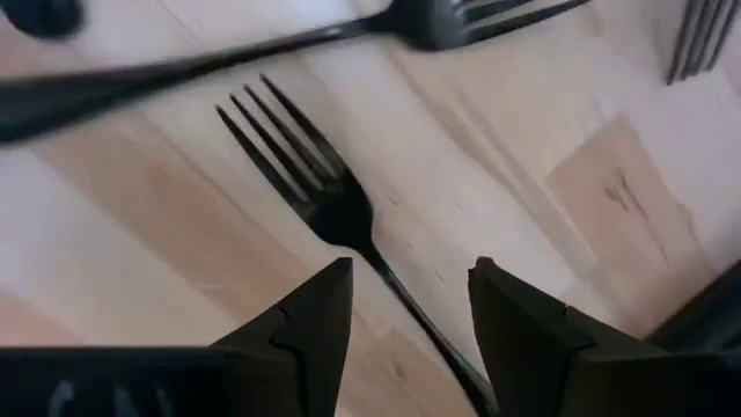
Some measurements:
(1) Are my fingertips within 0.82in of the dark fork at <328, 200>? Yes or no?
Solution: No.
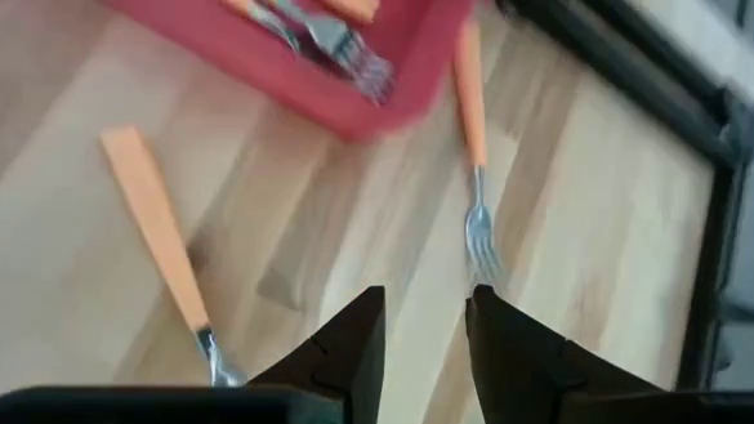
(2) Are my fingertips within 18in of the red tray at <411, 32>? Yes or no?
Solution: Yes.
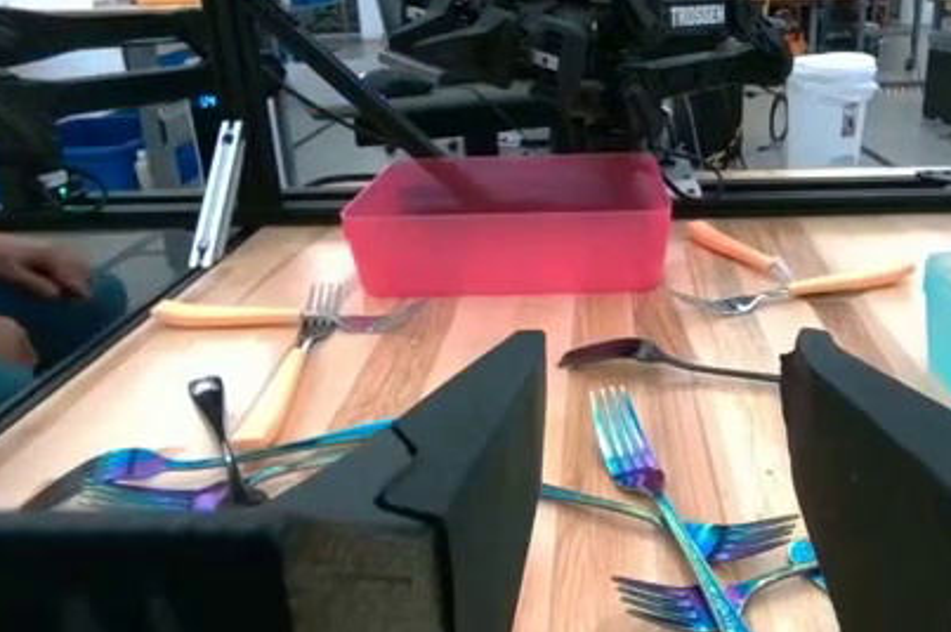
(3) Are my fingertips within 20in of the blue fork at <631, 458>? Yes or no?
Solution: Yes.
